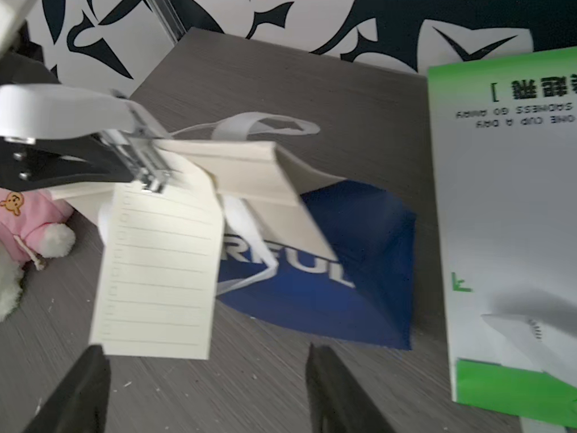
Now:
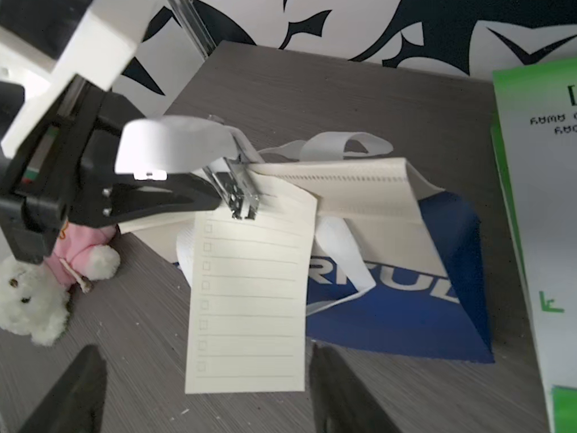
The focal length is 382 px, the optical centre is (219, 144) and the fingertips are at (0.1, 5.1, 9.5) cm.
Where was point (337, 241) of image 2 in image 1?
[241, 220]
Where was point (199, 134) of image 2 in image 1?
[78, 103]
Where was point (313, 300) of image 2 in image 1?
[230, 276]
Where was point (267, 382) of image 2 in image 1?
[174, 348]
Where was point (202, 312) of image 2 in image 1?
[113, 278]
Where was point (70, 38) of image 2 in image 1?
out of view
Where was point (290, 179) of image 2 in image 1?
[187, 156]
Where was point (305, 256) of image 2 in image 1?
[216, 233]
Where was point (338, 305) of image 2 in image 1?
[254, 283]
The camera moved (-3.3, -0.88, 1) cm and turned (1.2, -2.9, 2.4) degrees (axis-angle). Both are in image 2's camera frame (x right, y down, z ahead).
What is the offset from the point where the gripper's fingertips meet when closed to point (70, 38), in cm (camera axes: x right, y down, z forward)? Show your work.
Match in image 1: out of view, so can't triangulate
Depth: about 13.2 cm
Right of the camera: about -5.1 cm
Down from the camera: about -3.4 cm
Offset = (right, down, depth) - fingertips = (-5.1, -3.4, 13.2) - (0.1, 5.1, 9.5) = (-5.2, -8.5, 3.7) cm
Between the fingers? no
